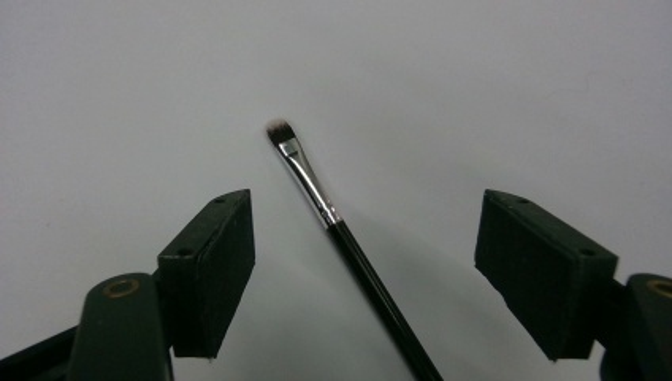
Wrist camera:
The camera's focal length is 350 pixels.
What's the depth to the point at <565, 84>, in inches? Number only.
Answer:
6.8
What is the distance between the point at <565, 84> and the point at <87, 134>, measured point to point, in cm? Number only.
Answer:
22.3
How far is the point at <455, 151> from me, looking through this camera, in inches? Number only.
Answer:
6.0
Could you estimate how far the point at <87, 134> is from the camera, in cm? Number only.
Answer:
14.2
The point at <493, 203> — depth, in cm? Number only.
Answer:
8.9
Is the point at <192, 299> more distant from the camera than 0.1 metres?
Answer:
Nope
